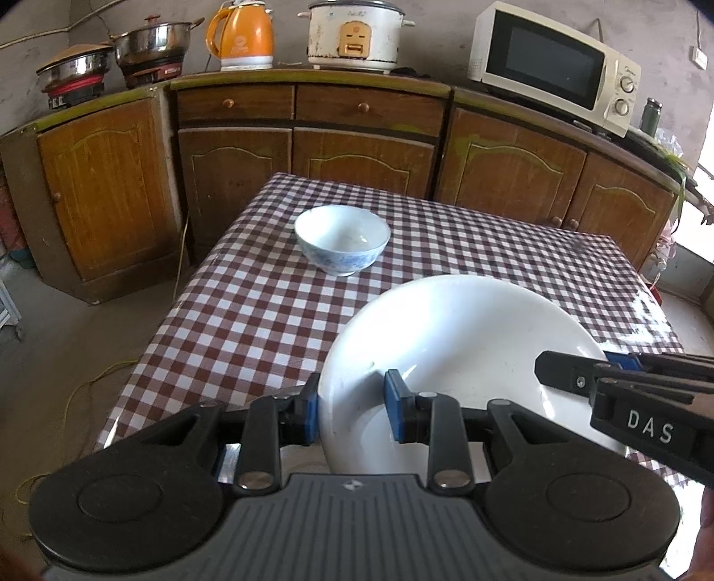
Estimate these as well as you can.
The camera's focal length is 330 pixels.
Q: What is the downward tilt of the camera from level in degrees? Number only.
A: 40
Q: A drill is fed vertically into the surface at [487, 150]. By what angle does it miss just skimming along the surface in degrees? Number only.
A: 1
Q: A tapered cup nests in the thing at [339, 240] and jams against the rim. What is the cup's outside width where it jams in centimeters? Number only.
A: 12
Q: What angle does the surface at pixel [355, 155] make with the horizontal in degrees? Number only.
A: 88
